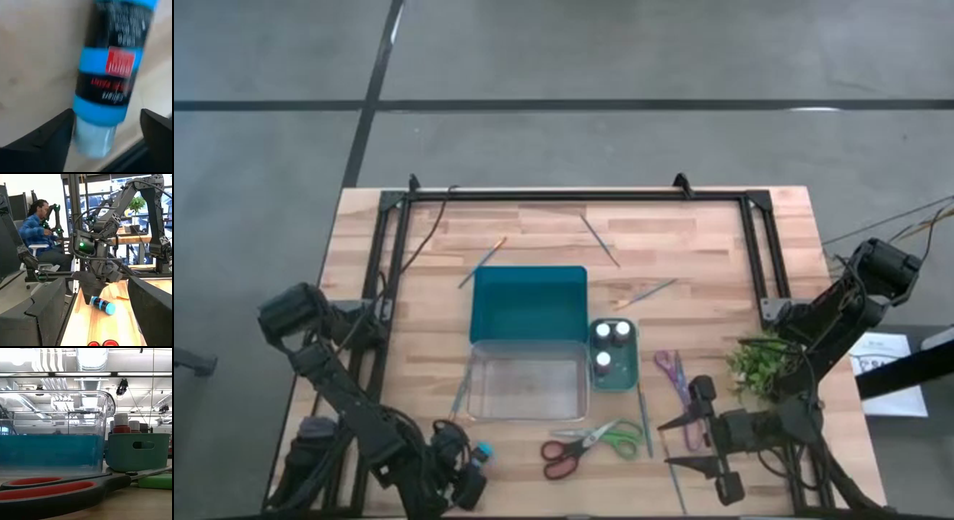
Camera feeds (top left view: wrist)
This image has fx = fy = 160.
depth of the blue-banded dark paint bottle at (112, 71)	7.8 centimeters
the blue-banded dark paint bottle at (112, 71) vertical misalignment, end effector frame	up: 3.6 centimeters
